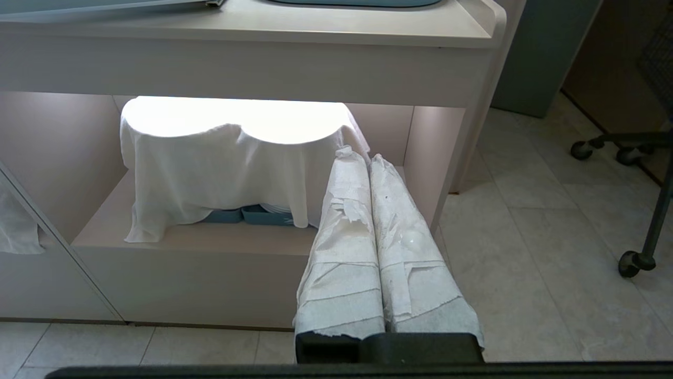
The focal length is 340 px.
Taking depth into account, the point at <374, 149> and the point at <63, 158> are 797 mm apart.
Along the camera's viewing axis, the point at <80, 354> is 1028 mm out.
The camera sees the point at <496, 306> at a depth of 1165 mm.
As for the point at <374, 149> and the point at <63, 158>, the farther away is the point at <374, 149>.
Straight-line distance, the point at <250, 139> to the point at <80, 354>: 905 mm.
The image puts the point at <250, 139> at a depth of 725 mm.
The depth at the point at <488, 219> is 1442 mm.
